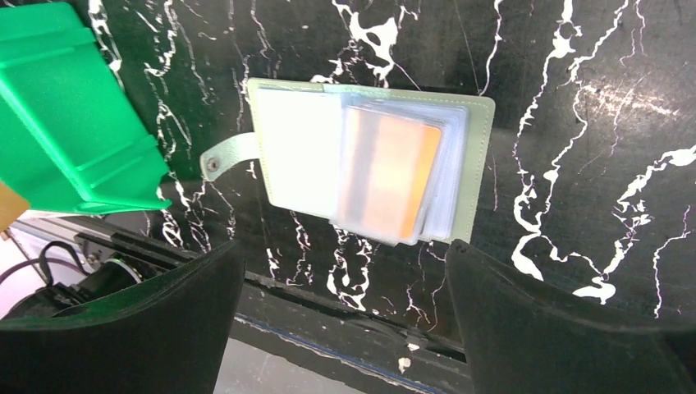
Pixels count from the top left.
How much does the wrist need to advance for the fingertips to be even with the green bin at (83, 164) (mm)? Looks like 106 mm.
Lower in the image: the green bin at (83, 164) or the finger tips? The finger tips are lower in the image.
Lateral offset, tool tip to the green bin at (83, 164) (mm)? Close to 185 mm left.
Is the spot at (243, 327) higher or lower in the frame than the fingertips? In the frame, the spot at (243, 327) appears lower than the fingertips.
